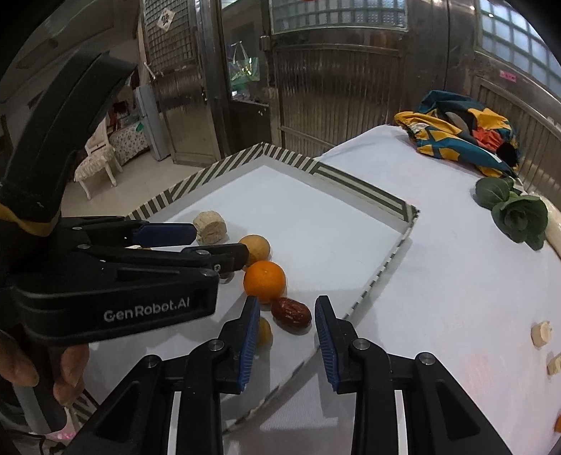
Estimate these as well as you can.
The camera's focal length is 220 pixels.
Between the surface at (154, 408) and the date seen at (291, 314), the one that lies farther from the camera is the date seen at (291, 314).
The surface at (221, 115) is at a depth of 164.7 centimeters.
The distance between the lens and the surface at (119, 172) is 242.8 centimeters.
